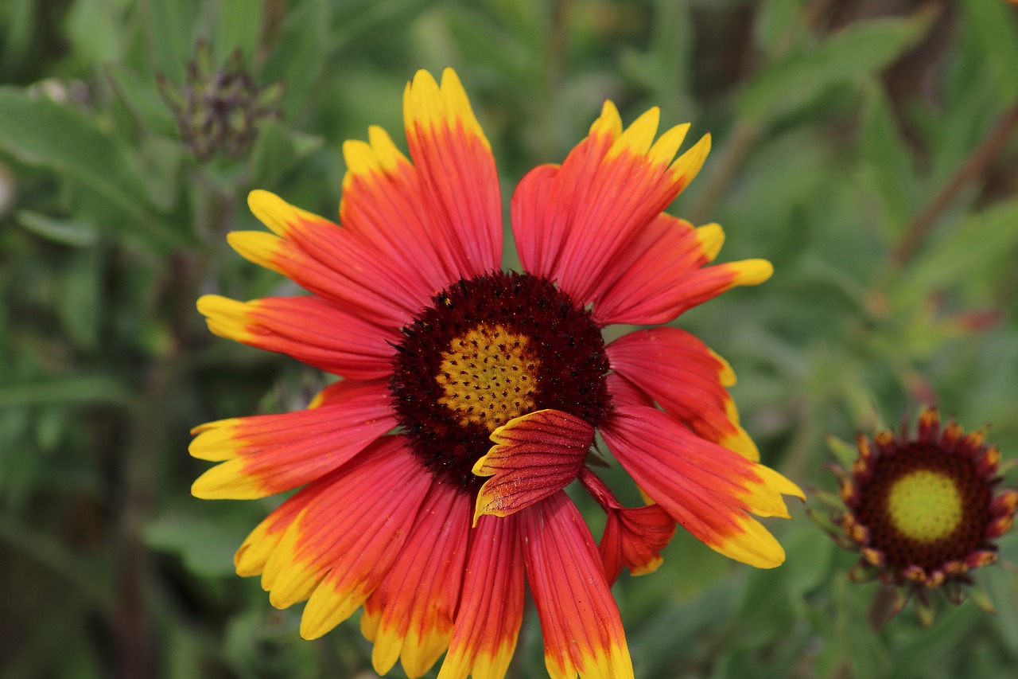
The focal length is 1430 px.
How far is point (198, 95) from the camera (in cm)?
19.5
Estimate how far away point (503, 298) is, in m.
0.170
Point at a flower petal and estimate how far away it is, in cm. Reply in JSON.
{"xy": [454, 173], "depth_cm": 17.3}
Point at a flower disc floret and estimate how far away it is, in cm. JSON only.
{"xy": [493, 368], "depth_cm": 16.5}
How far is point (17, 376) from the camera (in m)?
0.227
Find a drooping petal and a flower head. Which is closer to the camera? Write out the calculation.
Drooping petal: pixel (701, 483), depth ≈ 15.8 cm
Flower head: pixel (219, 105), depth ≈ 19.4 cm
Compare the depths: 15.8 < 19.4
Closer: drooping petal
